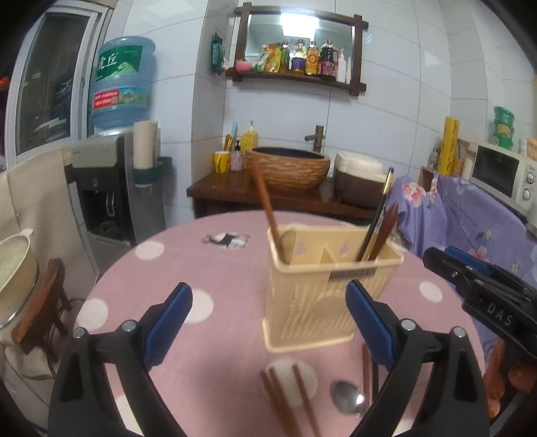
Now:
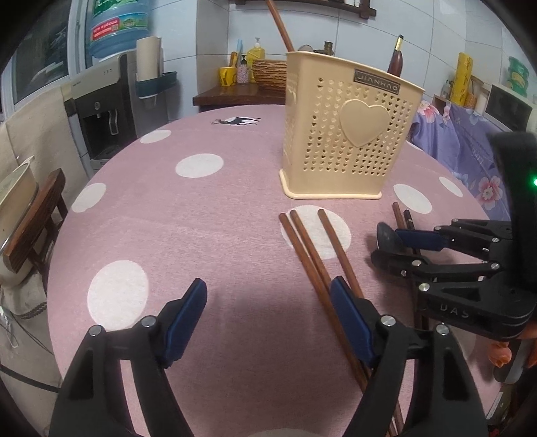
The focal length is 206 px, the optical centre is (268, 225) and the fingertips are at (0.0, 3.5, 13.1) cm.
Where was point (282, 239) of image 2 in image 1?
[261, 392]
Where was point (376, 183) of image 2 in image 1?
[348, 330]
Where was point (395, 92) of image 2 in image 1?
[370, 275]
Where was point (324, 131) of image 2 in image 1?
[298, 317]
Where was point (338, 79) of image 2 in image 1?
[312, 285]
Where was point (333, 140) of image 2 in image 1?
[306, 320]
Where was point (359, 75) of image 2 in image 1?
[334, 275]
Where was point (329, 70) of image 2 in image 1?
[303, 281]
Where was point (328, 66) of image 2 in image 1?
[303, 278]
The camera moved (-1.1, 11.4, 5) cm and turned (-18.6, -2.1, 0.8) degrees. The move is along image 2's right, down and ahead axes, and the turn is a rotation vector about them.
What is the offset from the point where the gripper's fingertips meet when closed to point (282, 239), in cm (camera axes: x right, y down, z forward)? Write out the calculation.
Same point in image 1: (261, 392)
Lens distortion: too large to triangulate
Depth ≈ 18.8 cm
Right of the camera = (x − centre x) × depth / focal length = (282 − 268) × 18.8 / 206 = 1.3 cm
Down from the camera = (y − centre y) × depth / focal length = (239 − 225) × 18.8 / 206 = 1.3 cm
Offset = (right, down, depth) − fingertips = (1.3, 1.3, 18.8) − (0.0, 3.5, 13.1) = (1.3, -2.2, 5.7) cm
Would closing now pinch that exact spot? no
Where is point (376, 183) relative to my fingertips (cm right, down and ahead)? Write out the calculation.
Same point in image 1: (348, 330)
Lens distortion: too large to triangulate
Depth ≈ 22.7 cm
Right of the camera ≈ 13.3 cm
Down from the camera ≈ -5.2 cm
Offset = (right, down, depth) − fingertips = (13.3, -5.2, 22.7) − (0.0, 3.5, 13.1) = (13.3, -8.7, 9.6) cm
Would closing now pinch that exact spot? no
